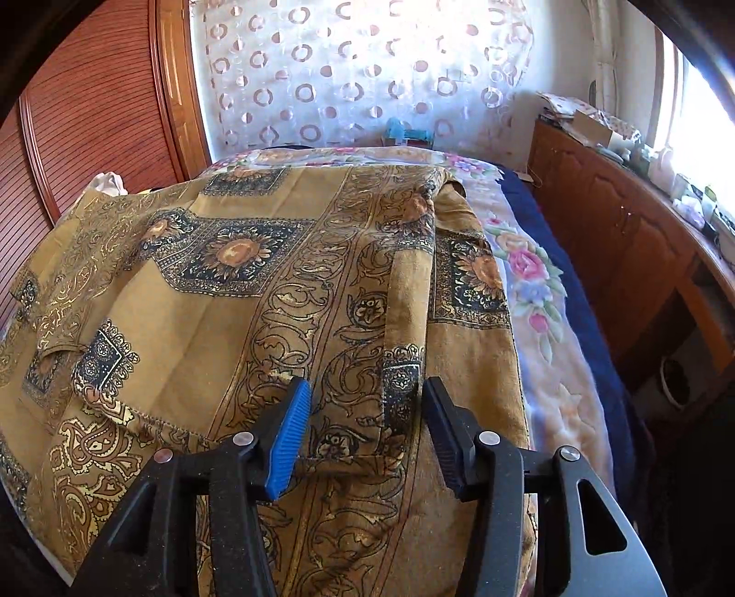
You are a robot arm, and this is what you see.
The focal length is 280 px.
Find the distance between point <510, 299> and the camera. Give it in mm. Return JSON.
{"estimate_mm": 497}
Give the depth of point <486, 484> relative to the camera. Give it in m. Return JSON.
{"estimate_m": 0.060}
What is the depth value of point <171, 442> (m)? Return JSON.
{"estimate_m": 0.100}
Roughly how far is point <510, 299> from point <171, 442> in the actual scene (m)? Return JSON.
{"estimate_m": 0.550}
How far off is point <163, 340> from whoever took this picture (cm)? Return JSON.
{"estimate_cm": 13.7}
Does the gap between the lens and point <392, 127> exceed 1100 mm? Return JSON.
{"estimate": true}
